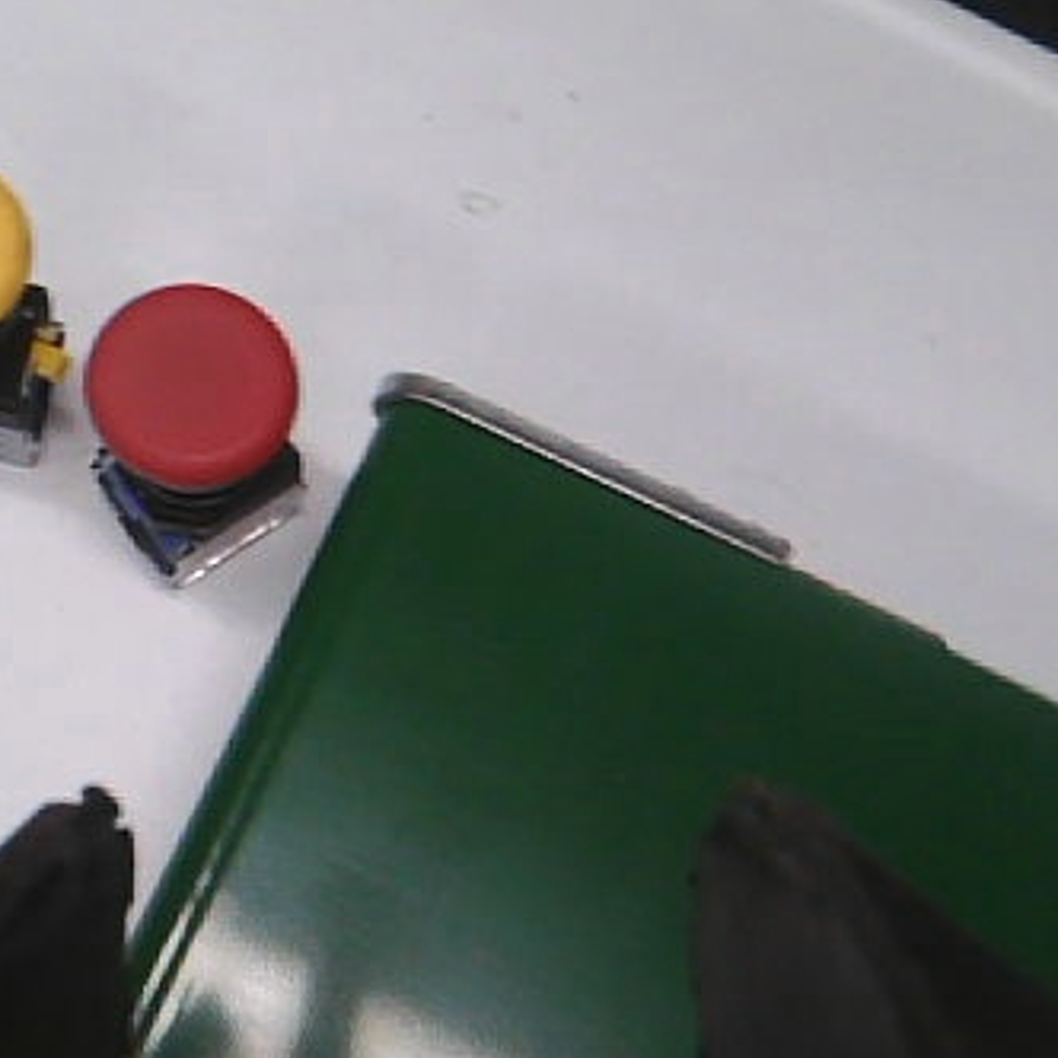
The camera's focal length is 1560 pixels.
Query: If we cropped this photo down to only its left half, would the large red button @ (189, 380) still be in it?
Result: yes
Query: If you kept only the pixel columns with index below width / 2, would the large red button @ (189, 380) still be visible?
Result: yes
